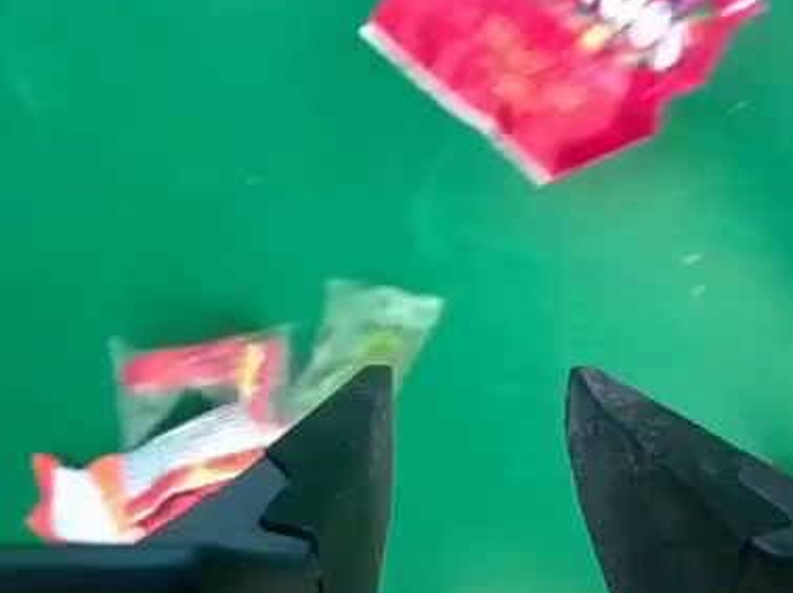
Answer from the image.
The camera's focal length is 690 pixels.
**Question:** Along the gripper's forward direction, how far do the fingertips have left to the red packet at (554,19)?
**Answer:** About 0.092 metres.

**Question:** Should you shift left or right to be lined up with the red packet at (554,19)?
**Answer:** Going by the photo, right.

